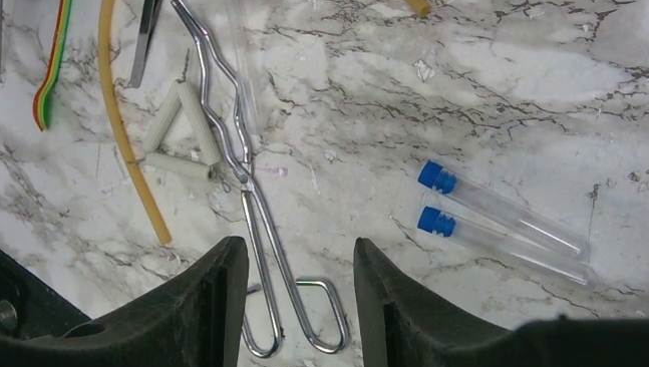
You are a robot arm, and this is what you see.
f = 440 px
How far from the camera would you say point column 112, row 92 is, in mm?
316
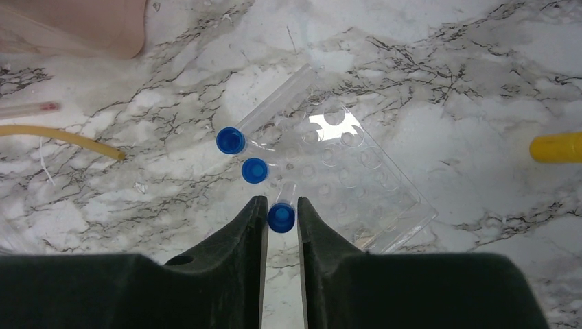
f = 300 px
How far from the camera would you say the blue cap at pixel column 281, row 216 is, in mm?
133
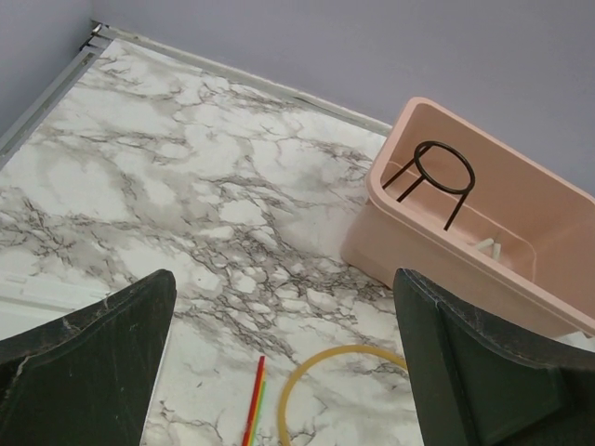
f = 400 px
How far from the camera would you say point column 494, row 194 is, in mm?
550
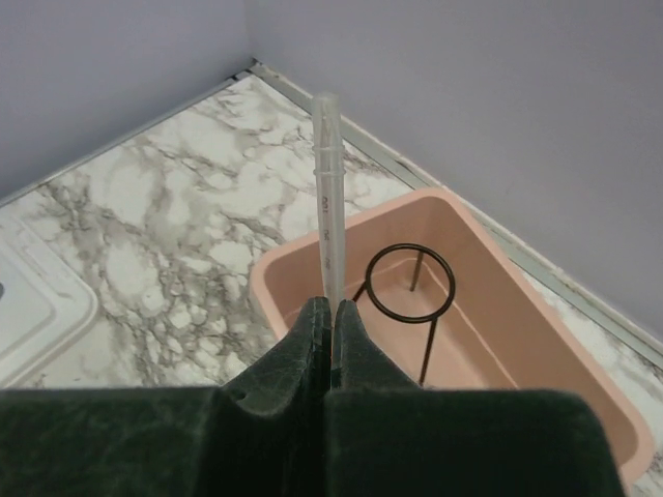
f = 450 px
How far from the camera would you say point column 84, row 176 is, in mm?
630
